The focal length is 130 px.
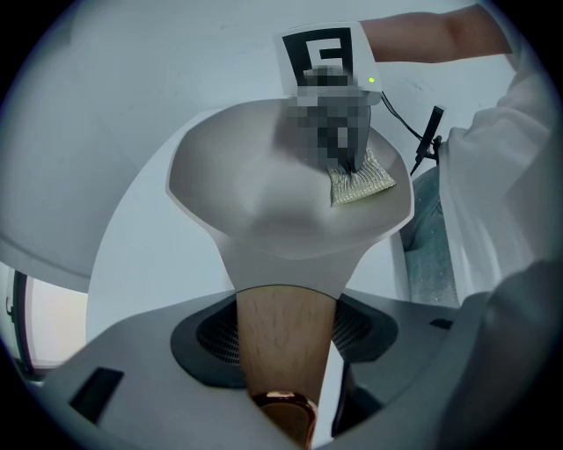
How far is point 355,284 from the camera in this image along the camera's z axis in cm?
16.4

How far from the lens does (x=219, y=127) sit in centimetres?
18.8

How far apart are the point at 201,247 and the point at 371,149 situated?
324 mm

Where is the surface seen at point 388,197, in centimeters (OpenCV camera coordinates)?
(13.7, -3.5, 14.3)

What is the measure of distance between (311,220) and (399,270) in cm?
17.0

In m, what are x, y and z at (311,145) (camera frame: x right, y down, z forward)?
(0.043, -0.114, 0.174)

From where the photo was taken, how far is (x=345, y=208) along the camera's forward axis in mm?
190

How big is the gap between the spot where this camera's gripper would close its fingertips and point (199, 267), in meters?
0.142

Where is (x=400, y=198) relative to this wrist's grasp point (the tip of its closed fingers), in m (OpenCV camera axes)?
(0.130, -0.084, 0.013)

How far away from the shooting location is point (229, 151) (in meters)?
0.214

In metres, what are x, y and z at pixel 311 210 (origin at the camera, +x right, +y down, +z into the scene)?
(0.046, -0.021, 0.201)

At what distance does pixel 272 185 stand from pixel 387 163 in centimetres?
19.4

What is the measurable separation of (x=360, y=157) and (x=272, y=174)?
5.81 inches

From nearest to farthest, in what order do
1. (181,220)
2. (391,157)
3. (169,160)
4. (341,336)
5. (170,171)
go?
1. (341,336)
2. (170,171)
3. (391,157)
4. (181,220)
5. (169,160)

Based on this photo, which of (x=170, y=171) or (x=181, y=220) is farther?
(x=181, y=220)

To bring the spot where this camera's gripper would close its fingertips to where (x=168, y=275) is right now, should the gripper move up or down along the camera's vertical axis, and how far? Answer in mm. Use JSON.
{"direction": "down", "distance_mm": 27}

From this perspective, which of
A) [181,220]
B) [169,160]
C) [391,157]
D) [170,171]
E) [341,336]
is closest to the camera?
[341,336]

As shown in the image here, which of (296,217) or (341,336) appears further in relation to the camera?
(296,217)

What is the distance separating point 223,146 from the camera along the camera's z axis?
0.204 meters

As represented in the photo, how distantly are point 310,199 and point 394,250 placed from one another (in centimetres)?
16.9

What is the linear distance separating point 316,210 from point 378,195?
0.308 feet

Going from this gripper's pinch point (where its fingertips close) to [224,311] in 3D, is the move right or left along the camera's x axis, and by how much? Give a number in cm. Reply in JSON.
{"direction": "left", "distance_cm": 3.8}

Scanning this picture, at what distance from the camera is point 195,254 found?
0.178 meters

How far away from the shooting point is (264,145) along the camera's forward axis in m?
0.243

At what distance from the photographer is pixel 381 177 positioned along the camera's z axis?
15.9 cm

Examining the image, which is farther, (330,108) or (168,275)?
(168,275)

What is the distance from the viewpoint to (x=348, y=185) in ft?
0.616
